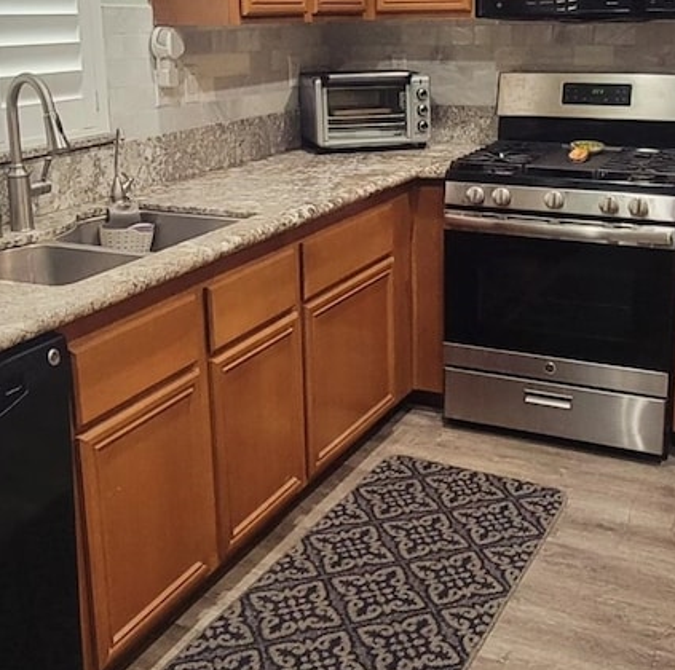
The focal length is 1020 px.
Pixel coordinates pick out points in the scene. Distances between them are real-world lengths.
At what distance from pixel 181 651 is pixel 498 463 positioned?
1.28 metres

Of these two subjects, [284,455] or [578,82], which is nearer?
[284,455]

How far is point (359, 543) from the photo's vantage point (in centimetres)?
279

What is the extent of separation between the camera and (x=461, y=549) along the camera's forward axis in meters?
2.74

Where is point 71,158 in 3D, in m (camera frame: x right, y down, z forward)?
(-0.72, -0.48, 2.79)

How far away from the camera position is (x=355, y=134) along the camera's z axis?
3.64 metres

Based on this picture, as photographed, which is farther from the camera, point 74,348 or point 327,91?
point 327,91

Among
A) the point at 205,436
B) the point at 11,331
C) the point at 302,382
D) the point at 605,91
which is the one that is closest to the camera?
the point at 11,331

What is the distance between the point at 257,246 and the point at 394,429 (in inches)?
47.0

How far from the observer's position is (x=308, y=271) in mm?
2801

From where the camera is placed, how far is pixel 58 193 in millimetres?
2771

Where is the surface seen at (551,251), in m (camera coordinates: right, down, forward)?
(0.67, -0.26, 3.17)

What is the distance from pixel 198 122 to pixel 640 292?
1496 mm

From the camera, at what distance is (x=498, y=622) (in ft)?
7.97

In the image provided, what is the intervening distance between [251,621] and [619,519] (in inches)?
43.6

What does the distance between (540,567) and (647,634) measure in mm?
364

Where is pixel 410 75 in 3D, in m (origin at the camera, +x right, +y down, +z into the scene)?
(0.26, -0.93, 3.62)

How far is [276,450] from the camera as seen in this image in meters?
2.75

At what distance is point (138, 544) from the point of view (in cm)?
221

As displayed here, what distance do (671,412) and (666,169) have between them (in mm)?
771

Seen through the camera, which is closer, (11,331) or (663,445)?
(11,331)

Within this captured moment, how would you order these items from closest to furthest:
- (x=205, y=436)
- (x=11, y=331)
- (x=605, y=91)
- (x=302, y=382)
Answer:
1. (x=11, y=331)
2. (x=205, y=436)
3. (x=302, y=382)
4. (x=605, y=91)

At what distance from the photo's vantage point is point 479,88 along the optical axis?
384cm
